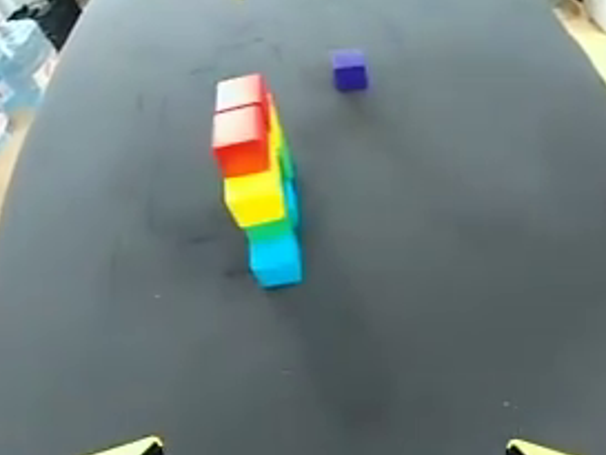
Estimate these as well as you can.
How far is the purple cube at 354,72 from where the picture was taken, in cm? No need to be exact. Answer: 43 cm.
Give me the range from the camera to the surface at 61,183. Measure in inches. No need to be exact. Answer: 18 in.
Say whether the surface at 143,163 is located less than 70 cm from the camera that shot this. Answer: Yep.
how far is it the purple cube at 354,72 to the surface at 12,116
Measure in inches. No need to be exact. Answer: 87 in.
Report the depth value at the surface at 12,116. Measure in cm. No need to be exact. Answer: 199 cm.
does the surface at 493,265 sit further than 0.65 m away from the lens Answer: Nope.
